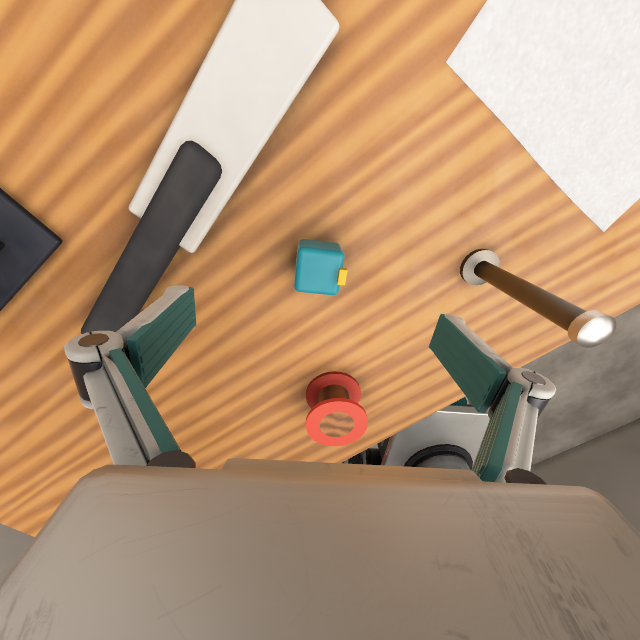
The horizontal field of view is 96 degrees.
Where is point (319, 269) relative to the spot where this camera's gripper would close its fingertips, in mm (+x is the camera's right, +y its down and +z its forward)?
(0, -41, 67)

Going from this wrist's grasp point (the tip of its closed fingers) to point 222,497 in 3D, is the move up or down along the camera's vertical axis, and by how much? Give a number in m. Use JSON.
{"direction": "down", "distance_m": 0.029}

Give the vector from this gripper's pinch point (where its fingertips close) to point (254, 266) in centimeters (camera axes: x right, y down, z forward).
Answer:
(-6.3, -5.1, 10.4)

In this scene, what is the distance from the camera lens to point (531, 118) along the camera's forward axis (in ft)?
0.753

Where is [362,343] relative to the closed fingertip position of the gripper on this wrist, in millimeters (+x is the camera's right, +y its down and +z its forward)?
(48, 27, 150)

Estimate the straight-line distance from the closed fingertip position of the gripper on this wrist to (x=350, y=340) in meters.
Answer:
0.153

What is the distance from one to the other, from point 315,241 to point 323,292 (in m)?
0.048

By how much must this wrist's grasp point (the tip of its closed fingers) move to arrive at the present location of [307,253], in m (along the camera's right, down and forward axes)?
(-0.010, -0.053, 0.060)

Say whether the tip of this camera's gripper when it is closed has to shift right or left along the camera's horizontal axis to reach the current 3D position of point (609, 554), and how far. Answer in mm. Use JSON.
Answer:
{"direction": "right", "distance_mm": 46}

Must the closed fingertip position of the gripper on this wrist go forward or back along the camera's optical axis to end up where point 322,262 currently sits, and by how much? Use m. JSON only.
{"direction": "forward", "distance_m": 0.064}

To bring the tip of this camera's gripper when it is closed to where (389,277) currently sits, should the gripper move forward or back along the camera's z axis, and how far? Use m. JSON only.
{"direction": "forward", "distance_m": 0.115}

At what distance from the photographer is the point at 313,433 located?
12.38 inches

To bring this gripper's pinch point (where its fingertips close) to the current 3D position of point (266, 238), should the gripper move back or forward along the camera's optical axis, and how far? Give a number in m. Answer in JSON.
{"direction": "forward", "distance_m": 0.092}

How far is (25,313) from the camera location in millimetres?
289

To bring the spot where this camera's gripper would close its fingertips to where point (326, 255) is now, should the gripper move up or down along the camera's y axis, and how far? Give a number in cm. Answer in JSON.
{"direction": "up", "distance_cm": 5.2}

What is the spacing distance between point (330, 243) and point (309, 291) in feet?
0.161

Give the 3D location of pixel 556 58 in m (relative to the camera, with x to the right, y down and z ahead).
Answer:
(0.176, -0.195, 0.213)

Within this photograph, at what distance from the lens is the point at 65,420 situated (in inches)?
14.03

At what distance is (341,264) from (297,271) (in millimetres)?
37

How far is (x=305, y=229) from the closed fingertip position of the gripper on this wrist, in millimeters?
123
